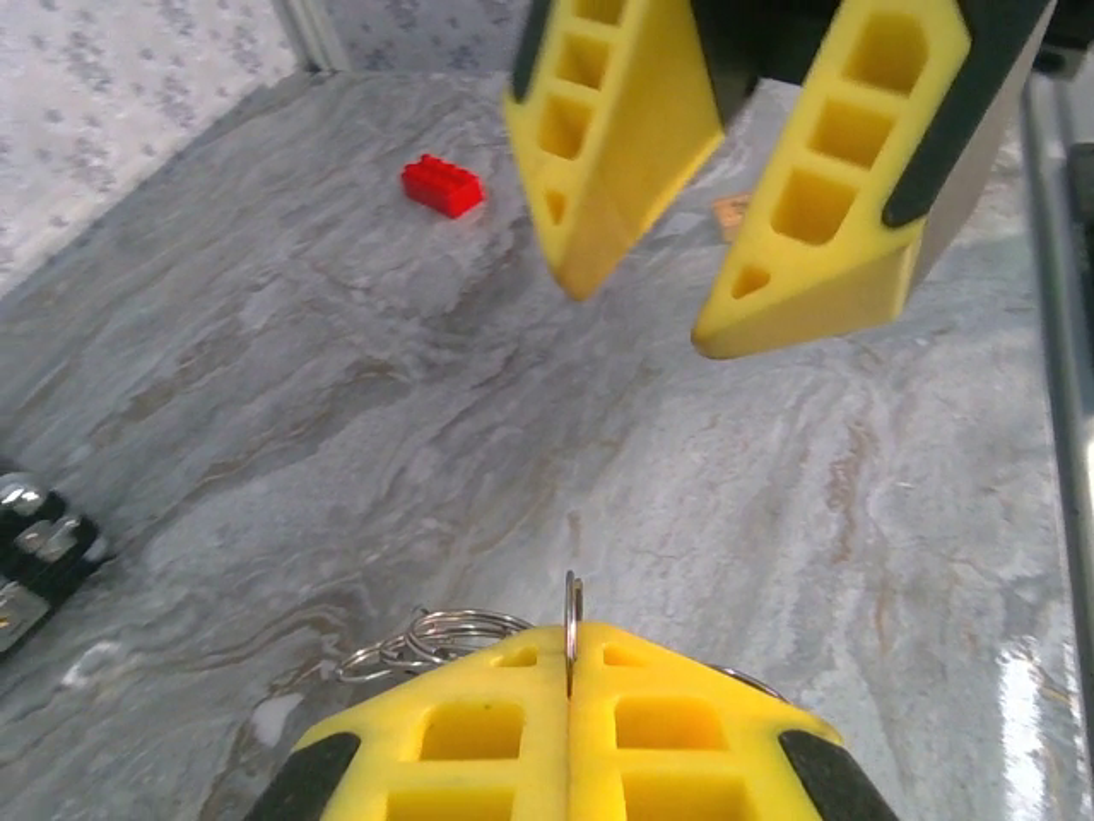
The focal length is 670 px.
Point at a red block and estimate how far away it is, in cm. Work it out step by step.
Pixel: (435, 183)
Endpoints: (431, 208), (452, 165)
Size in the image = √((452 - 431)² + (208 - 165)²) = 48 px
Actual size ≈ 3.5 cm
Distance = focal length × actual size / size in the image = 670 × 3.5 / 48 = 48.9 cm
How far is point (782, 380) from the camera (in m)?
0.345
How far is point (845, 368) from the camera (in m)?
0.343
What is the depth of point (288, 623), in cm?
30.5
